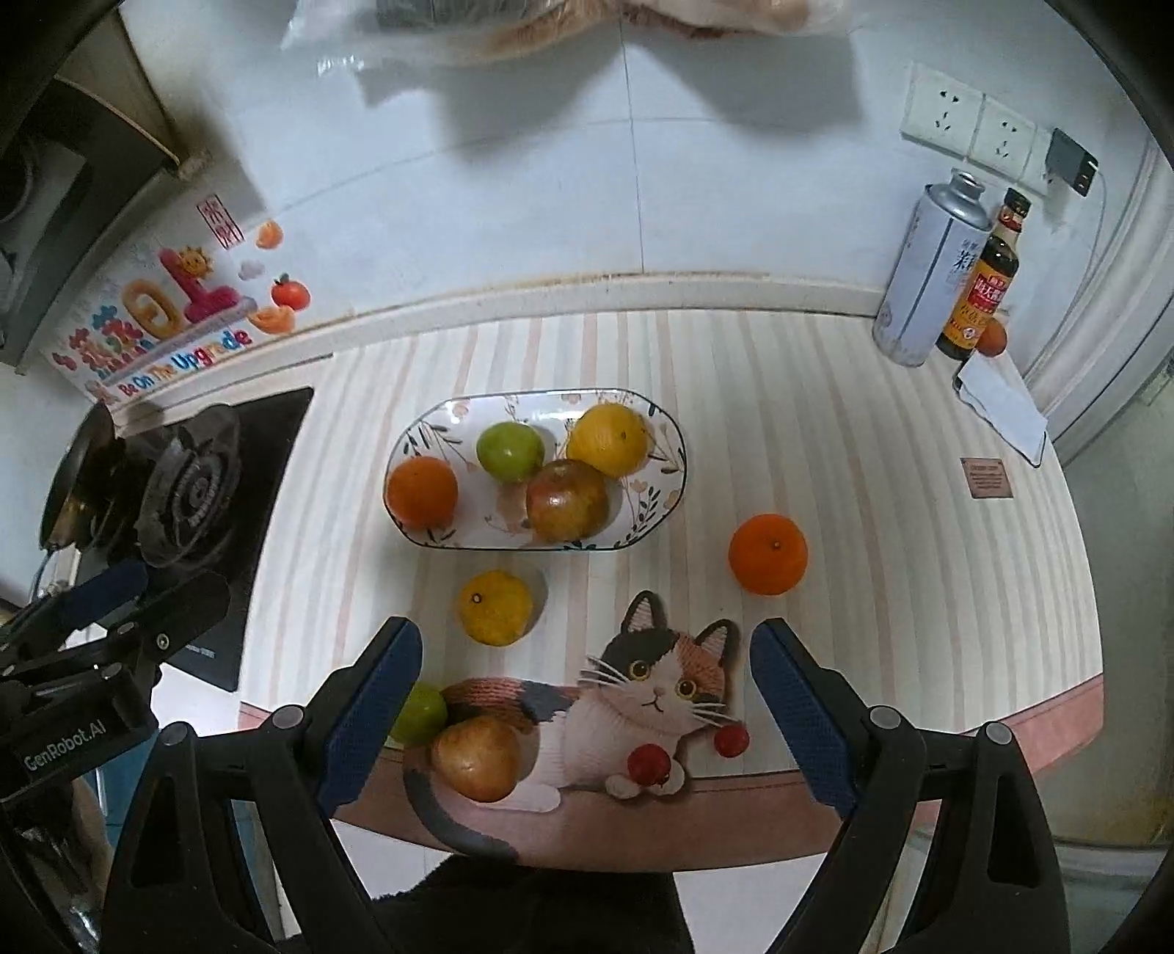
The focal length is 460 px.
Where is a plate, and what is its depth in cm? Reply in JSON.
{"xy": [491, 511], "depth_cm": 39.9}
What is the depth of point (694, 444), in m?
0.41
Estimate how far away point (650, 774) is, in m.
0.28
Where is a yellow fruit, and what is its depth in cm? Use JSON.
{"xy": [609, 439], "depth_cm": 34.8}
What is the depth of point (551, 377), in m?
0.47
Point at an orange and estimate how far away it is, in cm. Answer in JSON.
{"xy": [768, 548], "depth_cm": 31.3}
